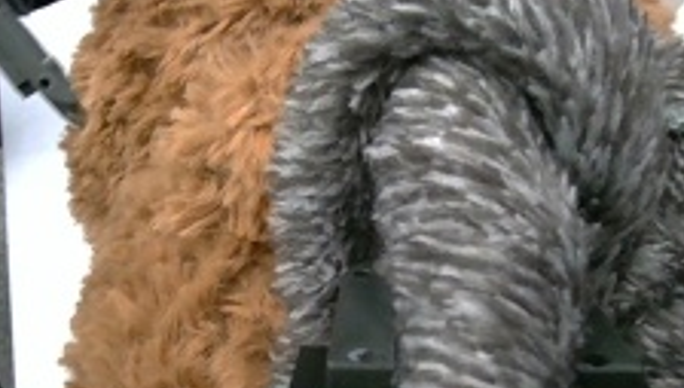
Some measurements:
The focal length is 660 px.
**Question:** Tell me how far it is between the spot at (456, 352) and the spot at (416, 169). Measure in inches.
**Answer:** approx. 1.0 inches

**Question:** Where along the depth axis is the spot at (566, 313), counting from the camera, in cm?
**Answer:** approx. 7.8 centimeters

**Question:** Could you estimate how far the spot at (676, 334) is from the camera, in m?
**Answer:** approx. 0.099 meters

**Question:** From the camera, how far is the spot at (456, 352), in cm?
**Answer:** approx. 7.4 centimeters

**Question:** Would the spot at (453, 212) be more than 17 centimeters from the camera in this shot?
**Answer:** nope

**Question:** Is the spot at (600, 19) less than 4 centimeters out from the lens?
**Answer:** nope

